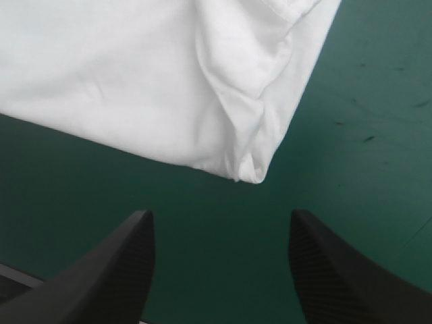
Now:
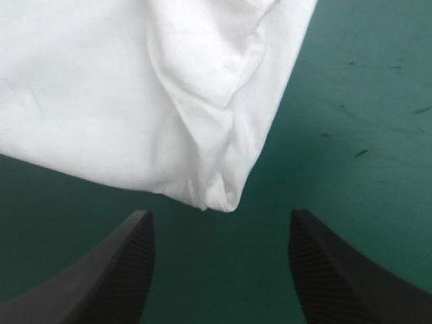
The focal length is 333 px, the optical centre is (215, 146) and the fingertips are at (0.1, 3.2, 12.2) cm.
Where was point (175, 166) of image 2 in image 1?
[214, 145]
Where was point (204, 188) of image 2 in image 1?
[238, 163]
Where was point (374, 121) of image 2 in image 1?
[380, 112]
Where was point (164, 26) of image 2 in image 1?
[211, 33]
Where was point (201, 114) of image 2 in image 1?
[238, 103]
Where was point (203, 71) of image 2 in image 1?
[242, 69]
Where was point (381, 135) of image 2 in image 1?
[386, 124]
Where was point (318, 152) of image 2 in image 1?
[331, 138]
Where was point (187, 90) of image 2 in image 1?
[228, 84]
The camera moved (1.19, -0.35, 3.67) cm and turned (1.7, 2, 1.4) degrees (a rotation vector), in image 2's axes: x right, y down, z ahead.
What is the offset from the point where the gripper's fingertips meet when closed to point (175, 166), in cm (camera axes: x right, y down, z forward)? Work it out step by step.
In image 1: (214, 145)
Lens distortion: small
Without the rotation = (214, 145) rotated by (-1.7, -2, -1.4) degrees = (202, 155)
Disparity in x = 202 - 175 = 27 px
Pixels from centre = 202 - 215 = -13 px
Depth = (focal length × move right - pixels from centre × move ahead) / disparity = (333 × 1.19 - (-13) × 3.67) / 27 = (396.27 - (-47.71)) / 27 = 443.98 / 27 = 16.4 cm
Right of the camera = (x - centre x) × depth / focal length = (175 - 215) × 16.4 / 333 = -2.0 cm
Down from the camera = (y - centre y) × depth / focal length = (166 - 146) × 16.4 / 333 = 1.0 cm
Offset = (right, down, depth) - fingertips = (-2.0, 1.0, 16.4) - (0.1, 3.2, 12.2) = (-2.1, -2.2, 4.2) cm
Is that point where the fingertips would close? no
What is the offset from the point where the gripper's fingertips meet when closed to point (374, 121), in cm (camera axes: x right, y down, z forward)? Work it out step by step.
In image 1: (380, 112)
Lens distortion: small
Without the rotation = (380, 112) rotated by (-1.7, -2, -1.4) degrees = (365, 119)
Disparity in x = 365 - 374 = -9 px, too small to triangulate
Estimated depth ≈ 15.6 cm
Right of the camera = (x - centre x) × depth / focal length = (374 - 215) × 15.6 / 333 = 7.4 cm
Down from the camera = (y - centre y) × depth / focal length = (121 - 146) × 15.6 / 333 = -1.2 cm
Offset = (right, down, depth) - fingertips = (7.4, -1.2, 15.6) - (0.1, 3.2, 12.2) = (7.3, -4.4, 3.4) cm
Is that point where the fingertips would close? no
